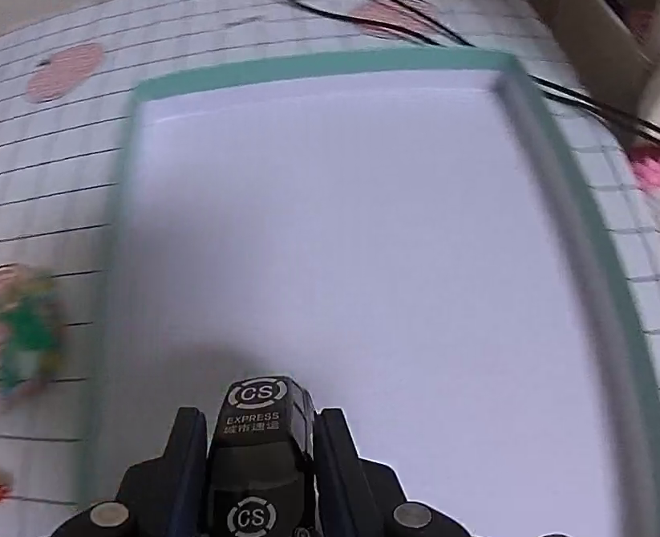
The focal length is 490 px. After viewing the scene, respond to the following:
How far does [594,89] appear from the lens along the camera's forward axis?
406 mm

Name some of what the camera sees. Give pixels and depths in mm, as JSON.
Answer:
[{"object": "tray", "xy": [548, 127], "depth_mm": 245}]

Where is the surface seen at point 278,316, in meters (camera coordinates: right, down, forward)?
(-0.023, 0.021, 0.218)

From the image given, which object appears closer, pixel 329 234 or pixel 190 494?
pixel 190 494

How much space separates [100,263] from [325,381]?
0.426 feet

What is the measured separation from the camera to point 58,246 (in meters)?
0.244

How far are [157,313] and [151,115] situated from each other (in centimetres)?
13.3

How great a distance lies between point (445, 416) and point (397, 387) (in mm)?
24

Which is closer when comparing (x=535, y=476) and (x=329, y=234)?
(x=535, y=476)

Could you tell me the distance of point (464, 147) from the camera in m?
0.266

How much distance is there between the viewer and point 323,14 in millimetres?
341

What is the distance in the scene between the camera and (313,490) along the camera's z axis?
0.106 metres

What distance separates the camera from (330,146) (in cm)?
26.7

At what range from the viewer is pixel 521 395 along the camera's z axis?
7.82 inches

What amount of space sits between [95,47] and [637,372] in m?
0.423

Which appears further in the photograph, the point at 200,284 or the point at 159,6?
the point at 159,6

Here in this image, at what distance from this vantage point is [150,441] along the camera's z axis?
190 mm

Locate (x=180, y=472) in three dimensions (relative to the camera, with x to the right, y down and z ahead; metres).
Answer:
(-0.028, 0.040, 0.087)
